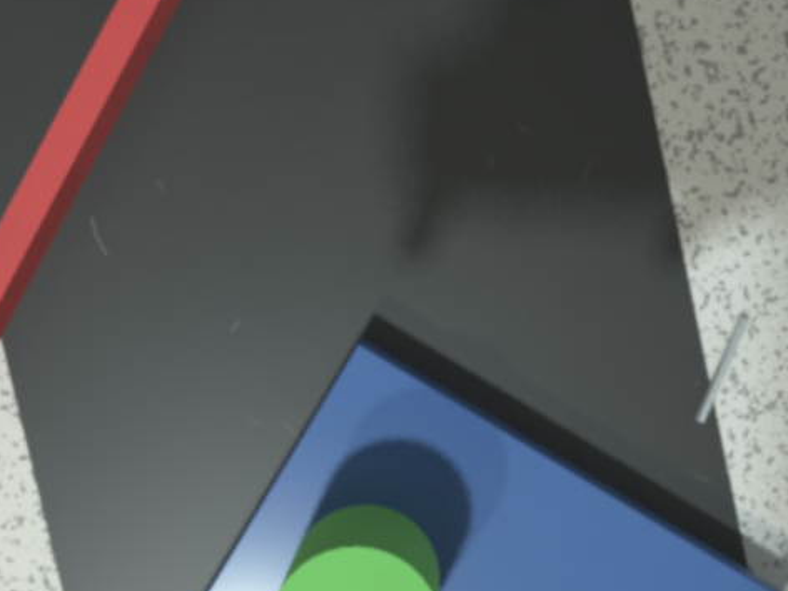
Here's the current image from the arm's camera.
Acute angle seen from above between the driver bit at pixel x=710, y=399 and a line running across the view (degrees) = 67
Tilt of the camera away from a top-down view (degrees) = 3
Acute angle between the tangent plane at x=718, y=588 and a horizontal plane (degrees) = 0
